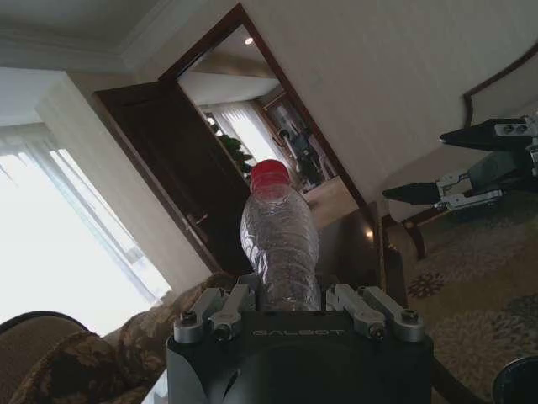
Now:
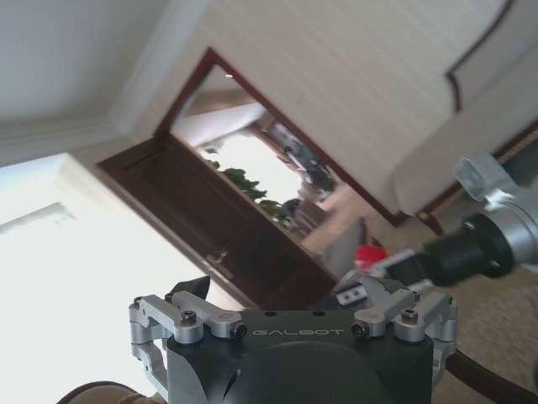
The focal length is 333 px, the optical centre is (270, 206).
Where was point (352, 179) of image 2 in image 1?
[346, 175]
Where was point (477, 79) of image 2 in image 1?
[489, 109]
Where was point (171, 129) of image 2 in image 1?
[177, 78]
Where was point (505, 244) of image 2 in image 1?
out of view
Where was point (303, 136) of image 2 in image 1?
[310, 121]
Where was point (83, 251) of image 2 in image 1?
[57, 180]
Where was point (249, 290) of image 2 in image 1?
[221, 258]
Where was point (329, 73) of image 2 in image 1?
[352, 65]
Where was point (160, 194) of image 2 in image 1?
[154, 141]
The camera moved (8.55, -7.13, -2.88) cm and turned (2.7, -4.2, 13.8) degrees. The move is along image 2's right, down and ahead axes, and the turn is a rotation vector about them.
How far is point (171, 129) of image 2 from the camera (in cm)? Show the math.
Match in image 1: (177, 78)
Lens distortion: small
Corrected for the turn = (177, 78) rotated by (-2.7, 4.2, -13.8) degrees = (179, 120)
Disparity in y = 120 - 129 = -9 px, too small to triangulate
Estimated depth ≈ 286.7 cm
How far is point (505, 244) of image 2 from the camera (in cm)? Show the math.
Match in image 1: out of view, so can't triangulate
Estimated depth ≈ 30.8 cm
